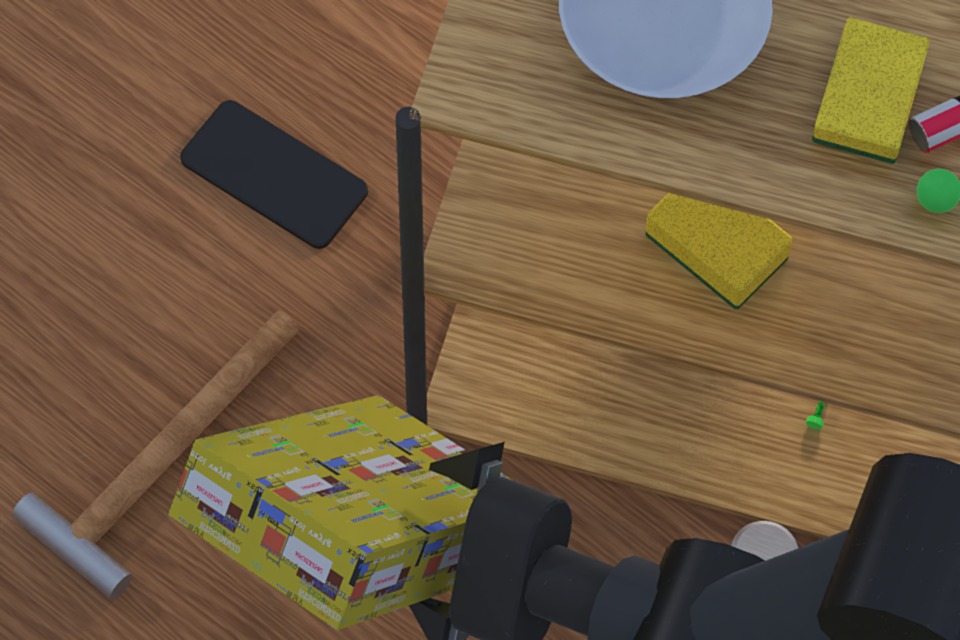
So how far away from us is the sponge @ (870,90) in this picture, in feet? Round it. 7
What's the camera depth reading for the hammer @ (148,466), in feet? Round it. 8
From where this photo was taken, how far away is the phone @ (274,174), in feet? Round it. 9
How far away does the surface at (937,312) sit from the point where this was shot, in feet? Round it. 8
Depth of the surface at (541,195) from the viewer, in feet? Round it. 8
the depth at the bolt @ (816,418), in feet? Round it. 8
distance from the phone @ (274,174) to the hammer @ (148,466), in feet? Round it. 1
